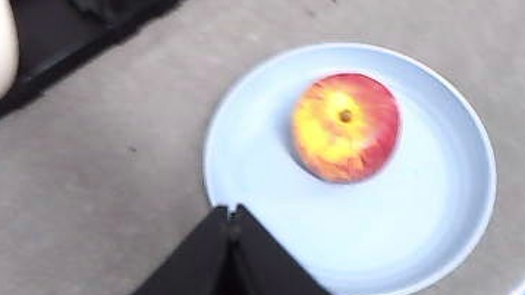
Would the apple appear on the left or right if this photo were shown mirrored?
Left.
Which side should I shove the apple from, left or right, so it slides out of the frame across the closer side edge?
Left.
